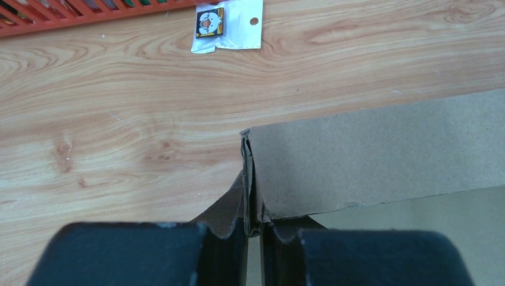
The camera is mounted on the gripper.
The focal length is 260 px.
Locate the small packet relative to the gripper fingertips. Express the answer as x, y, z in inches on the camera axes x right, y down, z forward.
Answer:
(-1.0, -5.2, 3.3)
